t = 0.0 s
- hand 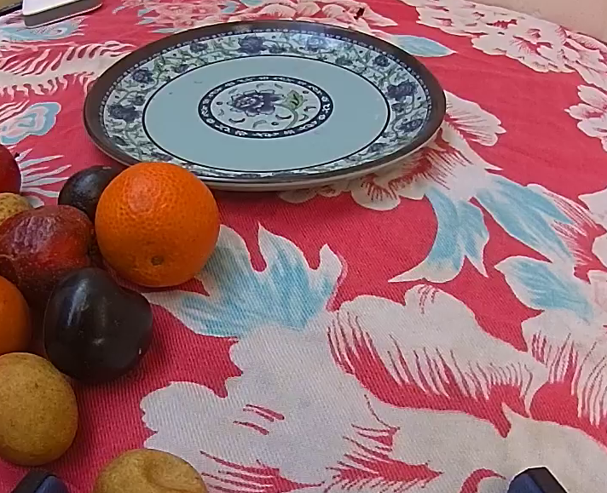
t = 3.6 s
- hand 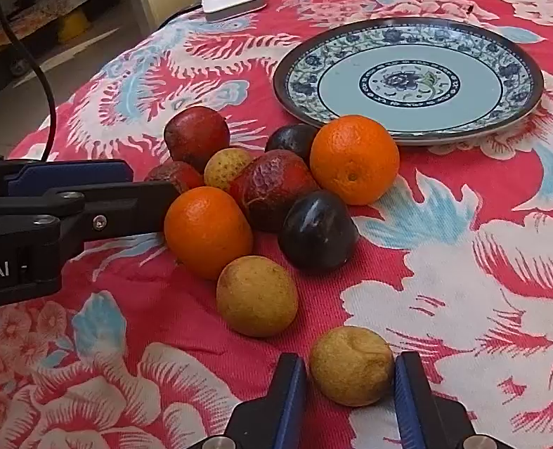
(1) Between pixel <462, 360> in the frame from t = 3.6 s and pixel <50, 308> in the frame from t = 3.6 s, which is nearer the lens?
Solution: Pixel <462, 360> in the frame from t = 3.6 s
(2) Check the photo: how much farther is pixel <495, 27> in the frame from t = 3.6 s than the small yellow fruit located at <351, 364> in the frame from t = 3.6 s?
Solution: 16.0 centimetres
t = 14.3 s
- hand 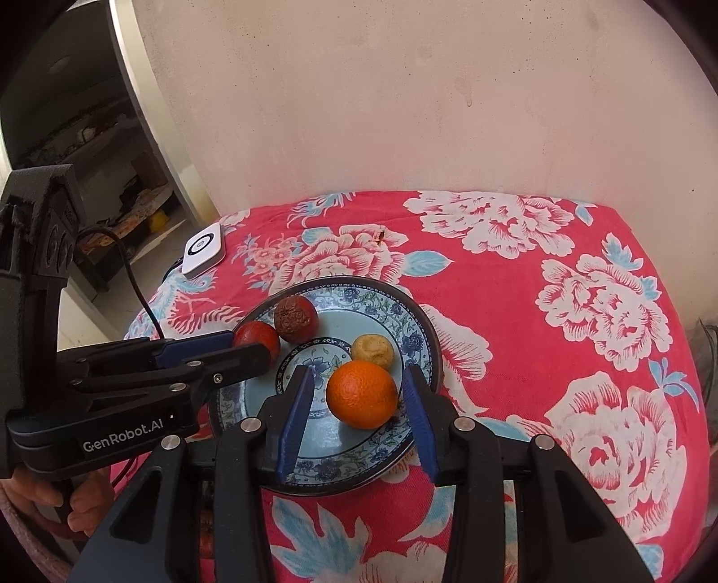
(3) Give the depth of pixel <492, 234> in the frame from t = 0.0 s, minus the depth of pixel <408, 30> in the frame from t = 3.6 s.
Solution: -9.5 centimetres
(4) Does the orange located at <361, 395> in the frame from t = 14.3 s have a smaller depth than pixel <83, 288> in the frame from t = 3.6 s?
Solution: Yes
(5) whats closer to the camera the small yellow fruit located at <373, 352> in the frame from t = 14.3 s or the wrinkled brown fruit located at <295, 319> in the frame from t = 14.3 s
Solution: The small yellow fruit
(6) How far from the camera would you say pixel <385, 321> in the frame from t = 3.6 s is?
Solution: 13.5 centimetres
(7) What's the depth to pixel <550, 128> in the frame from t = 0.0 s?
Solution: 22.9 centimetres
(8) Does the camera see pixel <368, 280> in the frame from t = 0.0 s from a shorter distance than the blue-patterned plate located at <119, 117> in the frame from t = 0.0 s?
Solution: Yes
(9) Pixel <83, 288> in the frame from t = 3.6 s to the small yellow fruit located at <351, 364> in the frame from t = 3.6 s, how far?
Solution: 12.7 centimetres
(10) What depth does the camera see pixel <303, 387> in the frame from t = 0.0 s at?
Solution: 12.6 centimetres
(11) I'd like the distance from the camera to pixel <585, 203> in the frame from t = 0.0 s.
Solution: 18.8 centimetres
